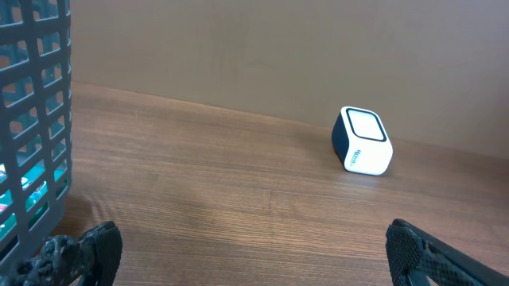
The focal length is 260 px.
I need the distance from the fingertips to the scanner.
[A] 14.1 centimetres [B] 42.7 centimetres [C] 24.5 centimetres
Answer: B
